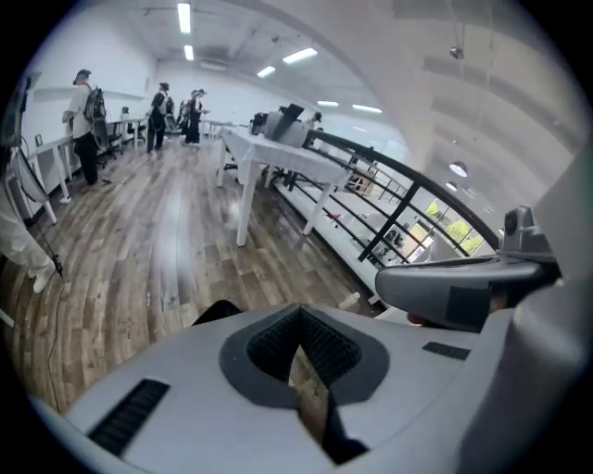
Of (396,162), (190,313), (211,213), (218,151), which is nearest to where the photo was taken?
(190,313)

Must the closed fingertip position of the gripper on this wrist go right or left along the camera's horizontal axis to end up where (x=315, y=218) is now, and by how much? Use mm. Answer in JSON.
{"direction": "right", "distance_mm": 162}

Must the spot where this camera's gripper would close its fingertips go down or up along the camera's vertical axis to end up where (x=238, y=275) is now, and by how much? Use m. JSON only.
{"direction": "down", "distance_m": 0.220}

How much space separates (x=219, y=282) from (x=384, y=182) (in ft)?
16.750

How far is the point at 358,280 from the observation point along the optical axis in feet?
3.901

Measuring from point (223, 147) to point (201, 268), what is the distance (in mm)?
1344

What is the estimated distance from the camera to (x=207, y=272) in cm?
79.0

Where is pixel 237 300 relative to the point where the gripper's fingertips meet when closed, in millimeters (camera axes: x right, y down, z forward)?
(-364, 337, 631)

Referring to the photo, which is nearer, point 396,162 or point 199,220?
point 396,162

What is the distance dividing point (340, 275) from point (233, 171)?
2.253 metres

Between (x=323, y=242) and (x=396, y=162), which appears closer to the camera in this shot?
(x=396, y=162)

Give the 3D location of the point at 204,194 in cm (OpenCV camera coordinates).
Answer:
(-106.1, -44.5, 138.1)

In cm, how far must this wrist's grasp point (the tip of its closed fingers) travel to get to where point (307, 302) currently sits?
88.1

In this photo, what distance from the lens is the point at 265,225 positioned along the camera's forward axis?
4.461 ft

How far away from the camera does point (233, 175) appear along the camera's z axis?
79.68 inches

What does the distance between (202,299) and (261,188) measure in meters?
1.693

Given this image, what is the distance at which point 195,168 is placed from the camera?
178.4cm

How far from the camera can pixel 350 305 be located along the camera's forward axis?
2.819 feet

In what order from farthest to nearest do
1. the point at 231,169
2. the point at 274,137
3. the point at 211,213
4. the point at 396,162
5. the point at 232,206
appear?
the point at 231,169, the point at 232,206, the point at 211,213, the point at 274,137, the point at 396,162

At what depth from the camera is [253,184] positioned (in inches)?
29.97

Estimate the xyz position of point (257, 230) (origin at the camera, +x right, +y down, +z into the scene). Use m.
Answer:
(-0.379, -0.030, 1.260)

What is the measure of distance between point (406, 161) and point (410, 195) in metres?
4.527

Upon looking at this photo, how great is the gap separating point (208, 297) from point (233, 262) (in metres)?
0.296

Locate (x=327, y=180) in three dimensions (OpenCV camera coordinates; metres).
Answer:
(0.227, -0.423, 1.042)

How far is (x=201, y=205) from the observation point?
1239mm

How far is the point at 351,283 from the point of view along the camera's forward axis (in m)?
1.157

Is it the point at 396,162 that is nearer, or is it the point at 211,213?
the point at 396,162
